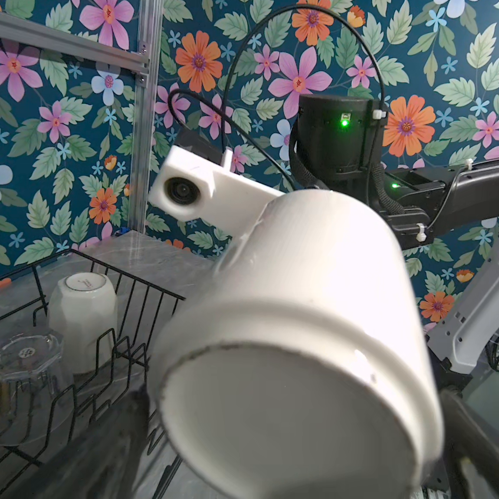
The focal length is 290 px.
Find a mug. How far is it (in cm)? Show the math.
Position in the image: (84, 299)
Endpoints: (81, 273), (84, 372)
Span in the image = sqrt((84 - 81)**2 + (372 - 273)**2) = 99 px
Actual span ~ 12.7 cm
Depth = focal length * actual span / span in the image = 290 * 12.7 / 99 = 37.2 cm
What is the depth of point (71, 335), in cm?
37.2
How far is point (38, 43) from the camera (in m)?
0.45
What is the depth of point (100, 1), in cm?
55.2
